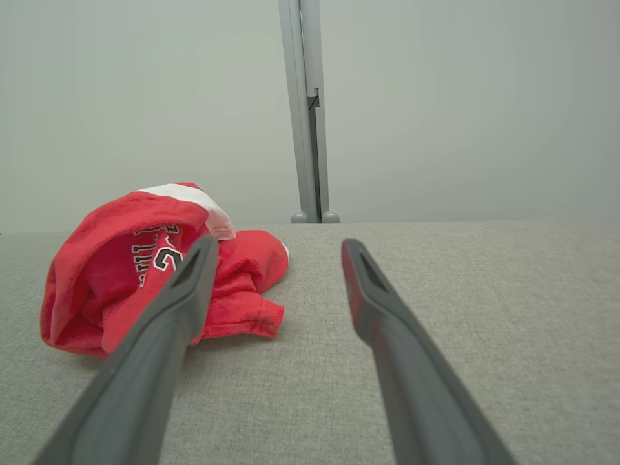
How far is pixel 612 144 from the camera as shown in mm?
560

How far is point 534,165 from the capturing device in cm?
59.6

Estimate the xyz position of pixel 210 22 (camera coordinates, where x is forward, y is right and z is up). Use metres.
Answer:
(0.542, -0.178, 0.379)

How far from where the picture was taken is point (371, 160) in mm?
631

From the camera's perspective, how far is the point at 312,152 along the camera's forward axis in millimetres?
657

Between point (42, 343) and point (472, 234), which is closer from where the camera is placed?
point (42, 343)

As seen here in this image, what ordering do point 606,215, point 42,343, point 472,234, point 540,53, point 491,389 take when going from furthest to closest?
point 606,215 → point 540,53 → point 472,234 → point 42,343 → point 491,389

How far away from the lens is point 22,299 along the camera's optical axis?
0.973ft

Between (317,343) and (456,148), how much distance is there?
0.512 metres

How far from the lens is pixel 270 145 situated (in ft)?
2.106

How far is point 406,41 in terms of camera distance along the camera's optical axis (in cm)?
52.5

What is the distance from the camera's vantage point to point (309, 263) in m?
0.321

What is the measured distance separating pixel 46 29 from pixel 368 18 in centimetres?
63.5

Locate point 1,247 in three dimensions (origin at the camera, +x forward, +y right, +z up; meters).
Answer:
(0.437, -0.479, -0.024)

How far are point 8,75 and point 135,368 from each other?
936 millimetres

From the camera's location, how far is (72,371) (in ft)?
0.711

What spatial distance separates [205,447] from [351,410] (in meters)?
0.085

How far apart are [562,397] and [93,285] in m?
0.284

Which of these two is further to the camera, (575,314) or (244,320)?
(575,314)

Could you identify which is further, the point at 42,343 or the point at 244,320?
the point at 42,343

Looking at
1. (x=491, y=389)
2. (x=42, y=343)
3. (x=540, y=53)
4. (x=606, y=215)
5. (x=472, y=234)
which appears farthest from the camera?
(x=606, y=215)

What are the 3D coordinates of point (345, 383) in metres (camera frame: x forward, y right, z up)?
(0.200, 0.022, -0.095)

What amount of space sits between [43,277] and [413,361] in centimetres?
42.7
